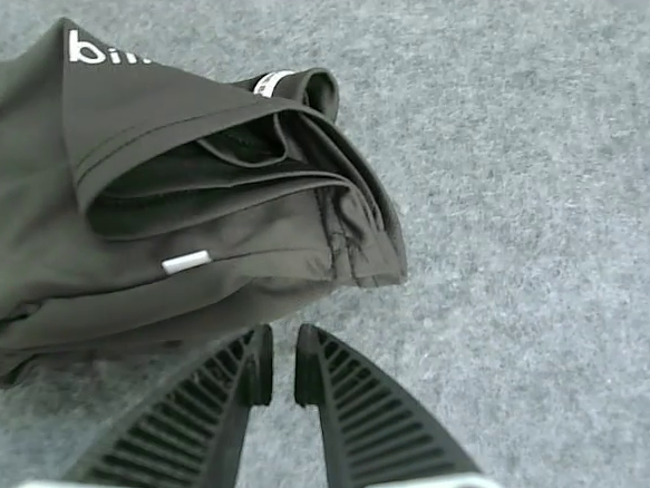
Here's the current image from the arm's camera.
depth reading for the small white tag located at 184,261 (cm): 14.8
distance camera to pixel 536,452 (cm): 18.7
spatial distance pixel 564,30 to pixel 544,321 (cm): 13.8
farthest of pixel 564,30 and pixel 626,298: pixel 564,30
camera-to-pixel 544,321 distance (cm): 20.1
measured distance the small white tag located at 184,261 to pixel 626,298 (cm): 16.8
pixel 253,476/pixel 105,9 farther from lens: pixel 105,9
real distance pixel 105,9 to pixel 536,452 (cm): 29.6
